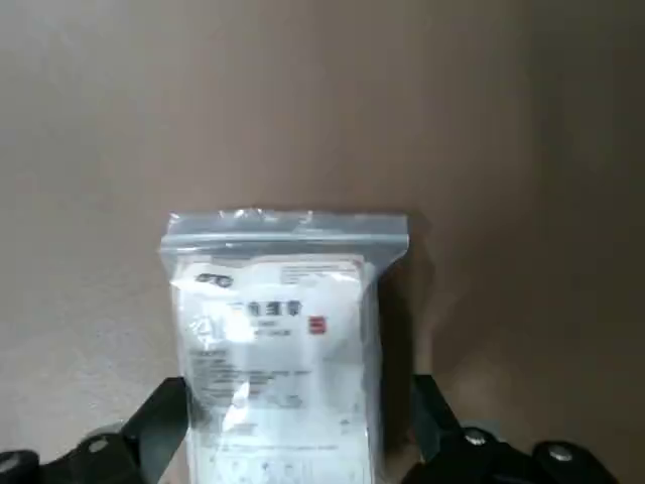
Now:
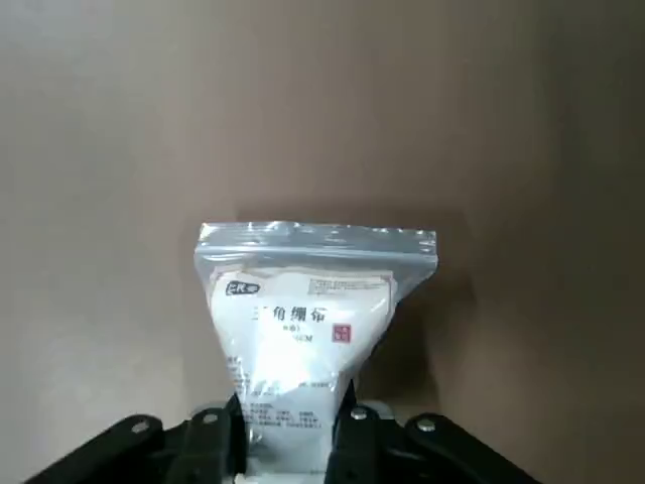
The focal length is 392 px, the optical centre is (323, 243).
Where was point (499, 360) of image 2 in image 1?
[461, 357]
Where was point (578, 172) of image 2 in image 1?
[553, 151]
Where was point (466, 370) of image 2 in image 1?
[424, 368]
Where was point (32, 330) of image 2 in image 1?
out of view
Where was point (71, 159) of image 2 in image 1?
out of view
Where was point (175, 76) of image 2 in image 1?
[103, 33]
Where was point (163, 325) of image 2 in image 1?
[91, 314]
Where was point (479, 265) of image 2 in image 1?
[441, 253]
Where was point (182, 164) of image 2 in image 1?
[112, 135]
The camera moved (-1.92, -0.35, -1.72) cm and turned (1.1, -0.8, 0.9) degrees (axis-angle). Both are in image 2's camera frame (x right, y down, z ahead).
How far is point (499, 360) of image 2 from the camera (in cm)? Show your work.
In image 1: (461, 357)
Lens distortion: small
Corrected for the turn = (461, 357) rotated by (-1.1, 0.8, -0.9) degrees = (470, 364)
Disparity in x = 470 - 499 = -29 px
Pixels from centre = 470 - 323 = 147 px
Depth = (focal length * move right - pixels from centre * move ahead) / disparity = (392 * (-1.92) - 147 * (-1.72)) / (-29) = (-752.64 - (-252.84)) / (-29) = -499.8 / (-29) = 17.2 cm
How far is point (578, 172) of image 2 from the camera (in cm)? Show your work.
In image 1: (553, 151)
Lens distortion: small
Corrected for the turn = (553, 151) rotated by (-1.1, 0.8, -0.9) degrees = (558, 155)
Disparity in x = 558 - 578 = -20 px
Pixels from centre = 558 - 323 = 235 px
Depth = (focal length * move right - pixels from centre * move ahead) / disparity = (392 * (-1.92) - 235 * (-1.72)) / (-20) = (-752.64 - (-404.2)) / (-20) = -348.44 / (-20) = 17.4 cm
